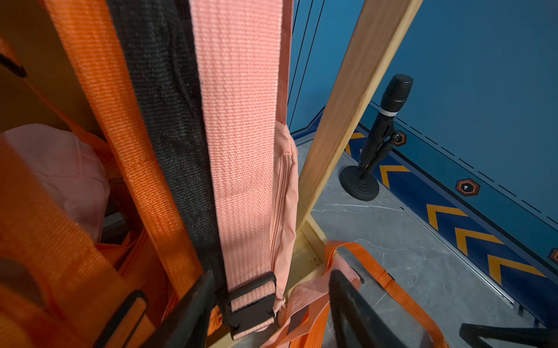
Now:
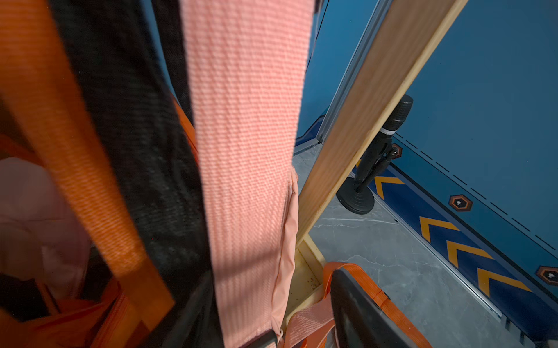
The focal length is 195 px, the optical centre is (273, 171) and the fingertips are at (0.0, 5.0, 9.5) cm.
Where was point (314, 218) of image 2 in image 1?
[315, 195]
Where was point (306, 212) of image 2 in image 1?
[308, 188]
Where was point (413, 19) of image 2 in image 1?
out of view
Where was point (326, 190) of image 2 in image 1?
[324, 164]
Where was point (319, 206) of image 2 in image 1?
[320, 181]
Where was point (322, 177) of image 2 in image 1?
[321, 151]
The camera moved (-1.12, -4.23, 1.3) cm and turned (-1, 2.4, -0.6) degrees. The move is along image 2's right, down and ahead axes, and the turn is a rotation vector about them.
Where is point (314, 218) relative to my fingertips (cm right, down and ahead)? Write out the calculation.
In image 1: (315, 195)
Lens distortion: small
With the camera's turn undone = (315, 195) rotated by (1, -2.4, 0.6) degrees = (306, 192)
Parallax in y = 192 − 218 = -26 px
Pixels from centre = 192 − 171 = 21 px
Depth = (focal length × move down − pixels from centre × move ahead) ÷ parallax = (195 × (-4.23) − 21 × 1.3) ÷ (-26) = (-824.85 − 27.3) ÷ (-26) = -852.15 ÷ (-26) = 32.8 cm
Right of the camera ≈ 6.9 cm
Down from the camera ≈ 7.5 cm
From the fingertips = (right, down, depth) − fingertips = (6.9, 7.5, 32.8) − (0.0, 5.0, 9.5) = (6.9, 2.5, 23.3) cm
Is that point where the fingertips would close? no
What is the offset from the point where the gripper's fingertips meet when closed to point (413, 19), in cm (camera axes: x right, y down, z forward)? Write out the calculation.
In image 1: out of view, so can't triangulate
Depth ≈ 15.1 cm
Right of the camera ≈ 10.9 cm
Down from the camera ≈ -11.0 cm
From the fingertips = (right, down, depth) − fingertips = (10.9, -11.0, 15.1) − (0.0, 5.0, 9.5) = (10.9, -16.0, 5.6) cm
Is that point where the fingertips would close? no
